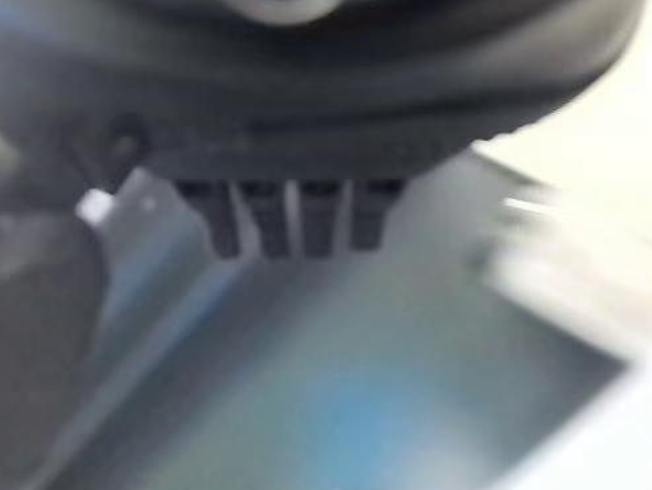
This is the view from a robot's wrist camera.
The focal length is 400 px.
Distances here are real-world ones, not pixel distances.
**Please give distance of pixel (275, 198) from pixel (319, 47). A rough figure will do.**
71 mm

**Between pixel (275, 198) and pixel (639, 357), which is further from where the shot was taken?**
Pixel (639, 357)

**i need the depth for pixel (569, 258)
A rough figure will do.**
260 mm

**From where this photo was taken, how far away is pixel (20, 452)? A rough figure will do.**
64 mm

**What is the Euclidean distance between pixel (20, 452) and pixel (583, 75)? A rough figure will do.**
103 mm

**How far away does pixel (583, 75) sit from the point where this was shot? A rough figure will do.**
54 mm

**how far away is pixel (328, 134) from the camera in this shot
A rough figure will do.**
60 mm

